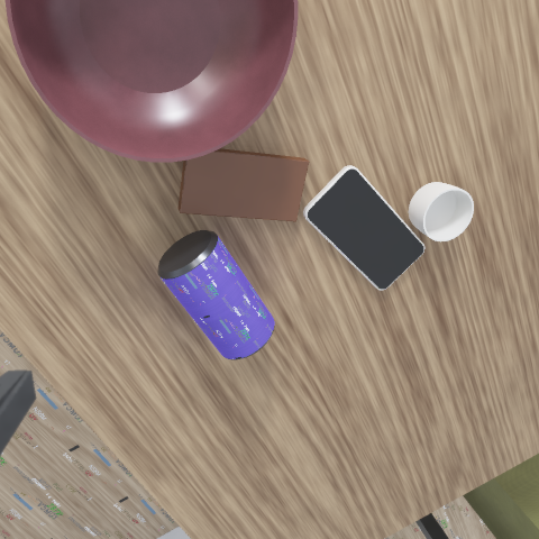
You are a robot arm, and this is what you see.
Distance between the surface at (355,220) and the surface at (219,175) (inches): 6.2
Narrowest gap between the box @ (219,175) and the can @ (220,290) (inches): 0.6
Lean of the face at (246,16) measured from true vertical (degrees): 50
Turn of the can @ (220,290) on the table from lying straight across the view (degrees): 61
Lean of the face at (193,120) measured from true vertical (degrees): 43
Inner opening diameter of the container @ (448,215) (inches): 2.1
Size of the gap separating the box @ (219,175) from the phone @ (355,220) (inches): 0.4
